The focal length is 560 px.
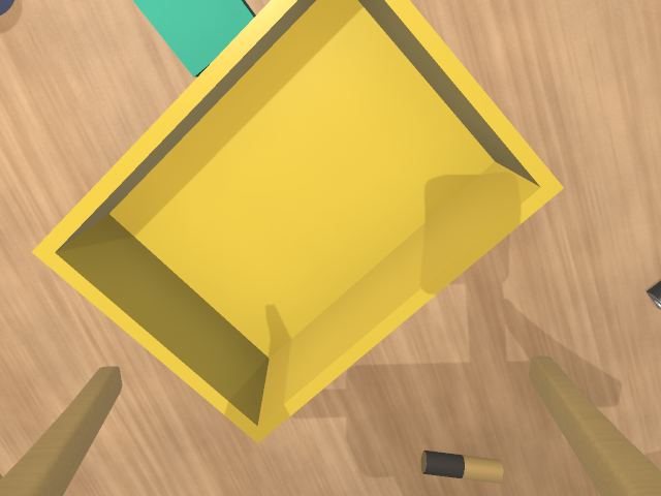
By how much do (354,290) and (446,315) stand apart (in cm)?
6.1

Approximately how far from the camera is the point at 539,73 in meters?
0.293

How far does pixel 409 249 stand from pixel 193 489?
0.713 ft

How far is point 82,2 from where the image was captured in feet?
0.913

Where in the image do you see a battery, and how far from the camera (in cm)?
[462, 466], 35.3 cm

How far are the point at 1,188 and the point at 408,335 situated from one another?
24.3 cm

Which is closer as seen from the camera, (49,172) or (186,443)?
(49,172)

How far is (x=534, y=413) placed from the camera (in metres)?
0.357

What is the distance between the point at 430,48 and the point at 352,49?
0.072 metres

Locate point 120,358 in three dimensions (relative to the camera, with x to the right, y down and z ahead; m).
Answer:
(-0.127, 0.066, 0.340)

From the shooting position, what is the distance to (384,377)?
0.347 metres

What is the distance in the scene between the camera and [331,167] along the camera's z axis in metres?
0.303

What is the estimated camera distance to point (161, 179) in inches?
11.94

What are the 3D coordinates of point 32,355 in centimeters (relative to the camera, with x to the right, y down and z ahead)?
(-17.9, 6.5, 33.8)

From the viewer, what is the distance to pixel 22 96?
292 millimetres

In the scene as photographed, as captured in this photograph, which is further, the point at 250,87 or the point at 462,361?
the point at 462,361

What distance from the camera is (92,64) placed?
0.943 feet

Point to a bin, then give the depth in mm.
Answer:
(298,204), 309 mm

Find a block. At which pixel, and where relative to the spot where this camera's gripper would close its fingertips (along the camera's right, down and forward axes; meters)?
(197, 27), offset (-0.058, -0.132, 0.103)
